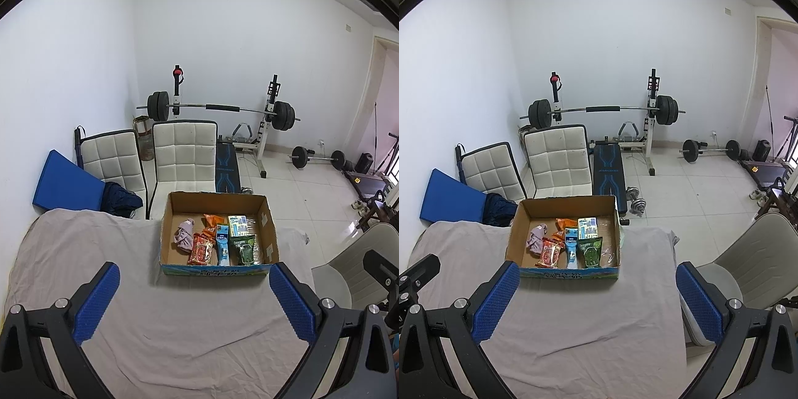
how far away is the cloth-covered worktop at pixel <161, 322> from the camera in this shot Answer: 43.1 cm
Depth estimate for the spot at <179, 320>, please. Answer: 43.9 cm
How far back from the spot at <140, 202> is the spot at <278, 123> along the optical axis? Answer: 58.6 cm
